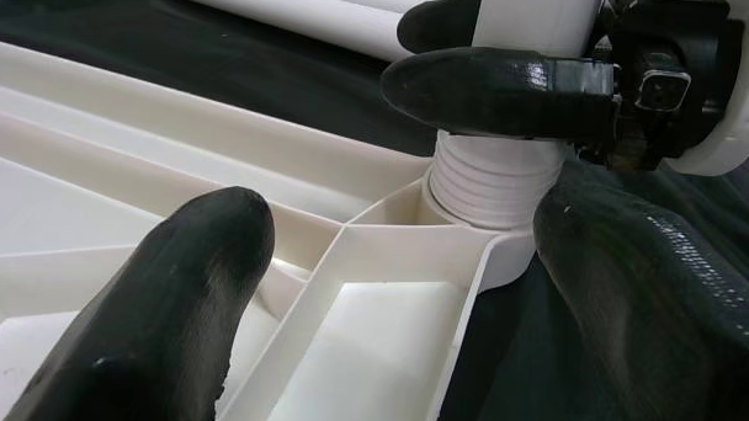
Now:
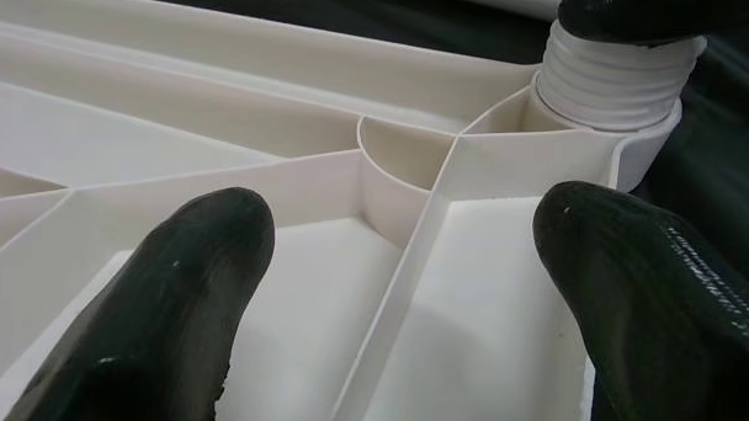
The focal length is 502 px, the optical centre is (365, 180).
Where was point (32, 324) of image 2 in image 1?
out of view
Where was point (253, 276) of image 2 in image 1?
on the gripper
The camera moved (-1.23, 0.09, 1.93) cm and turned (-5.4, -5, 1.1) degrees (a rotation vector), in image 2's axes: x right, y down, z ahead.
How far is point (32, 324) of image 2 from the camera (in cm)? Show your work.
In image 1: out of view, so can't triangulate
Depth ≈ 16.2 cm
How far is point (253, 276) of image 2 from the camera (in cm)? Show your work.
In image 1: it moves with the camera, so can't triangulate
Depth ≈ 9.3 cm
